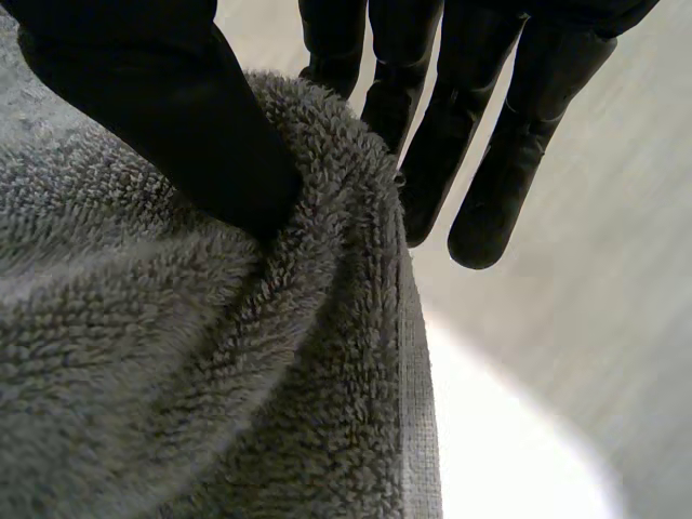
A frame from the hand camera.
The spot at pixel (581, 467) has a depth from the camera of 46.7 centimeters.
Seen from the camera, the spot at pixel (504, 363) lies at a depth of 58.9 centimeters.
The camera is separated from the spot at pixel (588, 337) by 57.5 centimeters.
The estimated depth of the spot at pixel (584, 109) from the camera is 53.1 centimeters.
